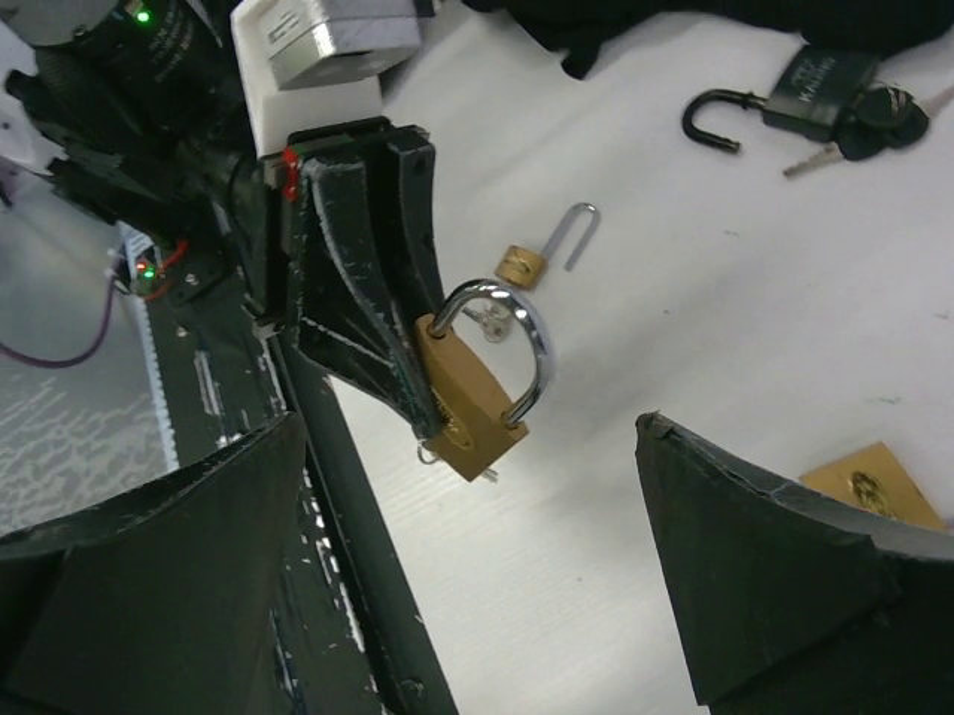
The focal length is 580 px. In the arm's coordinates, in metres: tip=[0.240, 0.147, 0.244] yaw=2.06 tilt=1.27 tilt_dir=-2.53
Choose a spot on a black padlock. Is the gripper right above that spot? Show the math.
Black padlock: at (813, 87)
Where the gripper would land: (612, 513)
Offset right in the picture ≈ 0.154 m
Offset up in the picture ≈ 0.255 m
Picture right, in the arm's axes = (cos(yaw), sin(yaw)) = (cos(2.06), sin(2.06)) = (-0.470, 0.883)
Picture up, in the arm's axes = (-sin(yaw), cos(yaw)) = (-0.883, -0.470)
Move = offset right × picture right + offset up × picture up = 0.154 × (-0.470, 0.883) + 0.255 × (-0.883, -0.470) = (-0.298, 0.016) m
New position = tip + move = (0.240, 0.147) + (-0.298, 0.016) = (-0.058, 0.163) m
Distance to move = √((-0.298)² + 0.016²) = 0.298 m
Lined up (within 0.02 m)? 0.298 ≥ 0.02, so no
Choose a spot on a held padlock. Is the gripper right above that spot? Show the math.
Held padlock: at (474, 391)
Where the gripper would land: (612, 513)
Offset right in the picture ≈ -0.028 m
Offset up in the picture ≈ 0.035 m
Picture right, in the arm's axes = (cos(yaw), sin(yaw)) = (cos(2.06), sin(2.06)) = (-0.470, 0.883)
Picture up, in the arm's axes = (-sin(yaw), cos(yaw)) = (-0.883, -0.470)
Move = offset right × picture right + offset up × picture up = -0.028 × (-0.470, 0.883) + 0.035 × (-0.883, -0.470) = (-0.018, -0.041) m
New position = tip + move = (0.240, 0.147) + (-0.018, -0.041) = (0.222, 0.106) m
Distance to move = √((-0.018)² + (-0.041)²) = 0.045 m
Lined up (within 0.02 m)? 0.045 ≥ 0.02, so no
